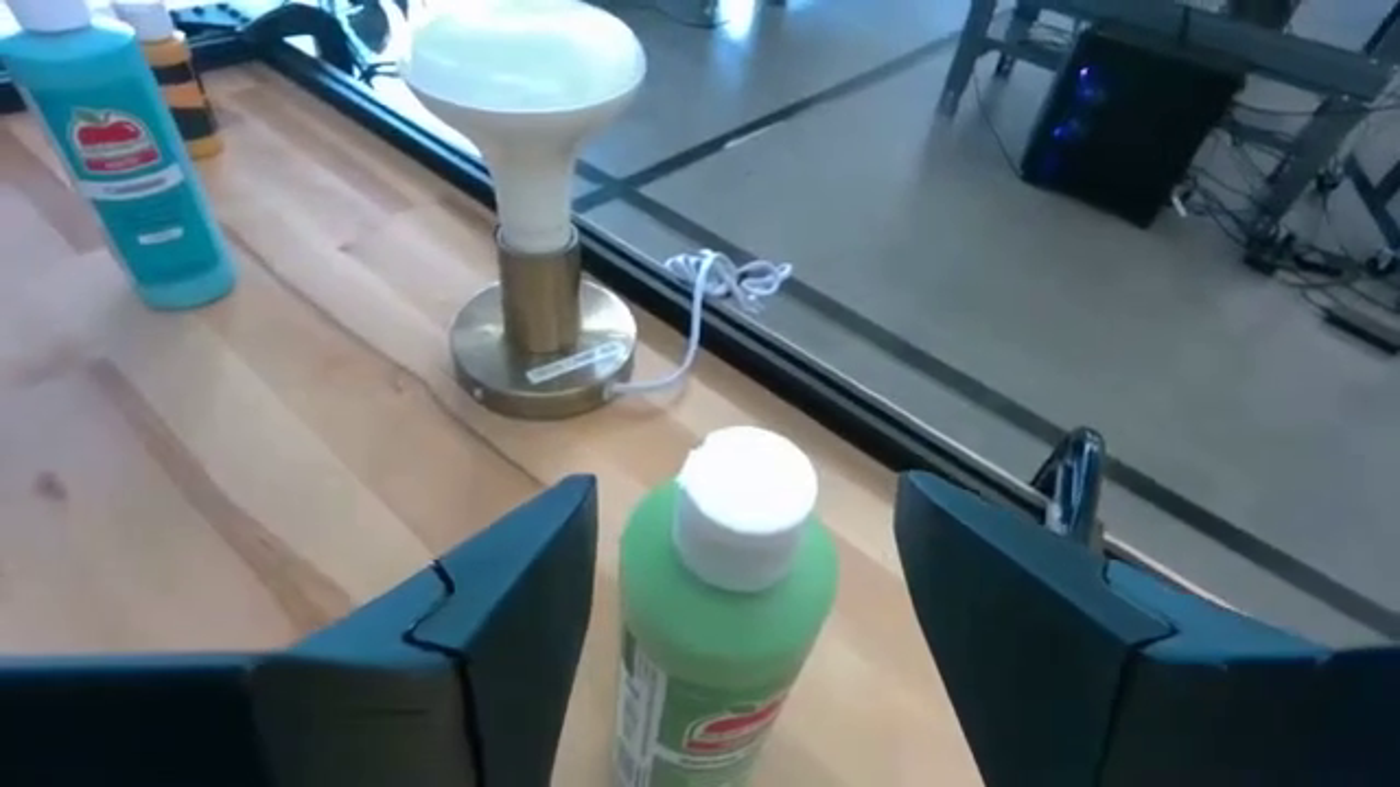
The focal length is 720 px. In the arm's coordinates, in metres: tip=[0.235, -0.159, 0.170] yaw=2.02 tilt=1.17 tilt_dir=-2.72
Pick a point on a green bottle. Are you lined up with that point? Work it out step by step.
Green bottle: pixel (727, 543)
Going straight down, the gripper lands at: (730, 673)
Gap right in the image ~ -0.004 m
Gap up in the image ~ 0.013 m
Image right, in the arm's axes = (cos(yaw), sin(yaw)) = (cos(2.02), sin(2.02)) = (-0.434, 0.901)
Image up, in the arm's axes = (-sin(yaw), cos(yaw)) = (-0.901, -0.434)
Move = gap right * image right + gap up * image up = -0.004 * (-0.434, 0.901) + 0.013 * (-0.901, -0.434) = (-0.010, -0.009) m
New position = tip + move = (0.235, -0.159) + (-0.010, -0.009) = (0.225, -0.168) m
Distance to move = sqrt((-0.010)**2 + (-0.009)**2) = 0.013 m
Lined up (within 0.02 m)? 0.013 < 0.02, so yes
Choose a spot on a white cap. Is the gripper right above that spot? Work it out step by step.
White cap: pixel (747, 479)
Going straight down, the gripper lands at: (730, 673)
Gap right in the image ~ 0.000 m
Gap up in the image ~ 0.023 m
Image right, in the arm's axes = (cos(yaw), sin(yaw)) = (cos(2.02), sin(2.02)) = (-0.434, 0.901)
Image up, in the arm's axes = (-sin(yaw), cos(yaw)) = (-0.901, -0.434)
Move = gap right * image right + gap up * image up = 0.000 * (-0.434, 0.901) + 0.023 * (-0.901, -0.434) = (-0.021, -0.010) m
New position = tip + move = (0.235, -0.159) + (-0.021, -0.010) = (0.214, -0.169) m
Distance to move = sqrt((-0.021)**2 + (-0.010)**2) = 0.023 m
Lined up (within 0.02 m)? 0.023 >= 0.02, so no
